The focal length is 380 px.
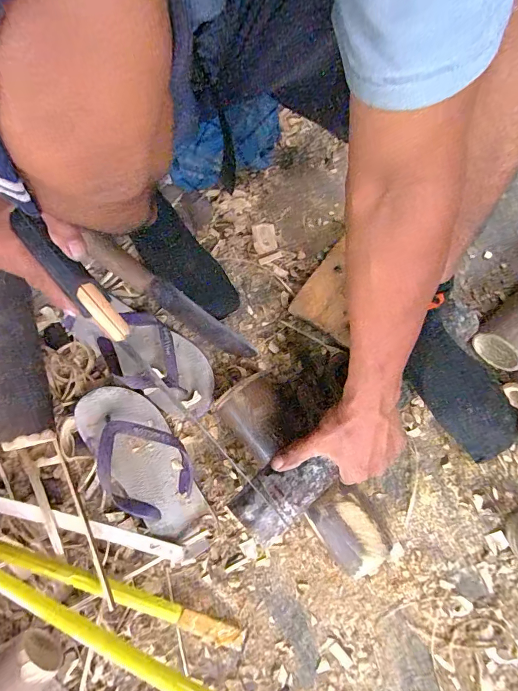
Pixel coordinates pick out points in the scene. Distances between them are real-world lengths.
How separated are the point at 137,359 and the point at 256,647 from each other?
0.409 metres

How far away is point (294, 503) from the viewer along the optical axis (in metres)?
0.433

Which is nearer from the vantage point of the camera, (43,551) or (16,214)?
(16,214)

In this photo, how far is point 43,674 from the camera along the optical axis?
429mm

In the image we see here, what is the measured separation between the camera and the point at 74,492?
1.652 ft

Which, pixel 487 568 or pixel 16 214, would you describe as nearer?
pixel 16 214

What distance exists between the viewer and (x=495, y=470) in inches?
20.75

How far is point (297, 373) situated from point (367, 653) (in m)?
0.366

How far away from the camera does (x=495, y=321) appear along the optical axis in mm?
541

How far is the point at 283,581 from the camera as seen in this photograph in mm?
506

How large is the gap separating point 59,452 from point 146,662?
0.277 metres

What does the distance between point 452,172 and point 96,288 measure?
1.010ft

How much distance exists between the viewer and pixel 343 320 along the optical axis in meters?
0.530

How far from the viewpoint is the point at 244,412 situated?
49.8 cm

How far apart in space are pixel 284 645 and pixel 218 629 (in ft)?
0.288

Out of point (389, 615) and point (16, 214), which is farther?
point (389, 615)

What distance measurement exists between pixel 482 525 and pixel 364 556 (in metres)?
0.183

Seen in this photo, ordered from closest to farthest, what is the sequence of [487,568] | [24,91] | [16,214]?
[24,91]
[16,214]
[487,568]

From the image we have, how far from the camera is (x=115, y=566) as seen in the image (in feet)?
1.669

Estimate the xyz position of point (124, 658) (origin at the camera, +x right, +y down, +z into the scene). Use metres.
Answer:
(-0.158, 0.367, 0.449)

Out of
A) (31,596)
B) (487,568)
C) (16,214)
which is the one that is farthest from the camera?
(487,568)

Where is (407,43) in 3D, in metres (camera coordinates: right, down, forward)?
(0.074, -0.151, 0.191)

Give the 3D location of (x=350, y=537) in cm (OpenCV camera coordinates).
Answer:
(11.0, 23.2, 46.2)
